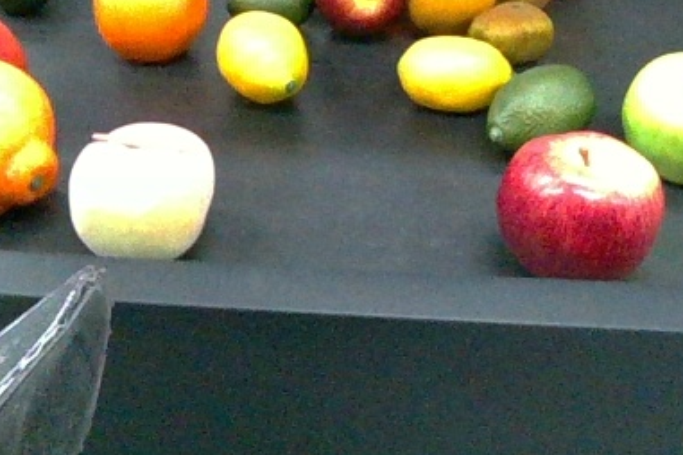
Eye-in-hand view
1. Which edge of the image, left or right, is the lemon closer to than the gripper is?
Right
2. If arms enter from the left and right edges of the photo and the nearer arm always does the grasp, should the left arm take the green avocado?
No
3. The lemon sits toward which compass direction, west or east, if this photo was taken with the camera level and looking north?
East
4. Was the camera aimed too far left to have the green avocado centred?
Yes
